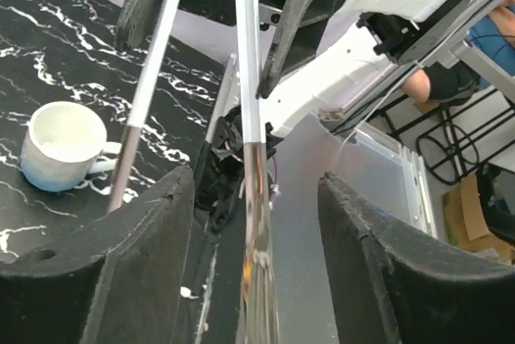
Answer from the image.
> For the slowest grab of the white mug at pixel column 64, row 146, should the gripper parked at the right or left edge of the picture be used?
right
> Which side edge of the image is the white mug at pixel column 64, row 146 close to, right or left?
left
